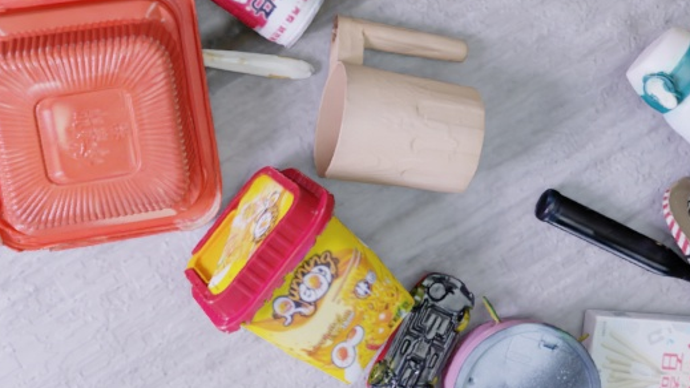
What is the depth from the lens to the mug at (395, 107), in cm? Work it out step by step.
Edges: (398, 26), (398, 186)
Actual size across the view ≈ 11.5 cm
Size in the image = 186 - 26 = 160 px
Focal length ≈ 1220 px
Depth = focal length * actual size / size in the image = 1220 * 11.5 / 160 = 87.7 cm
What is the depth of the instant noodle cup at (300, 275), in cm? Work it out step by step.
Edges: (219, 216), (388, 342)
Actual size across the view ≈ 14.7 cm
Size in the image = sqrt((388 - 219)^2 + (342 - 216)^2) = 211 px
Depth = focal length * actual size / size in the image = 1220 * 14.7 / 211 = 85.0 cm
